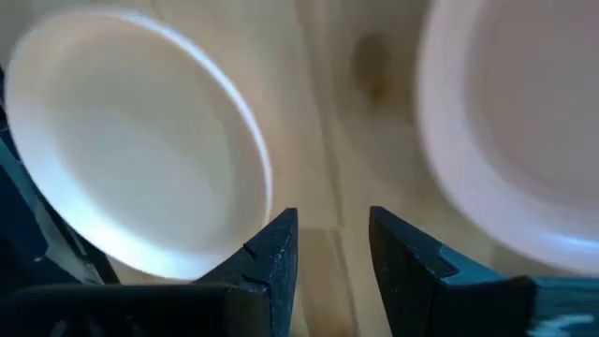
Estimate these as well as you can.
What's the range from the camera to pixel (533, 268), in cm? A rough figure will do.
Approximately 18 centimeters

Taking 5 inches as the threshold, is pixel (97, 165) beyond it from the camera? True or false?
True

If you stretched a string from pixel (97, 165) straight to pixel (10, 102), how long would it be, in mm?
Approximately 63 millimeters

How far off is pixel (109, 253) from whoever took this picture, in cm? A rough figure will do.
Approximately 24 centimeters

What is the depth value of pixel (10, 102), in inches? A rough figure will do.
Approximately 8 inches

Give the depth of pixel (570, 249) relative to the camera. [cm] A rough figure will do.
Approximately 15 centimeters

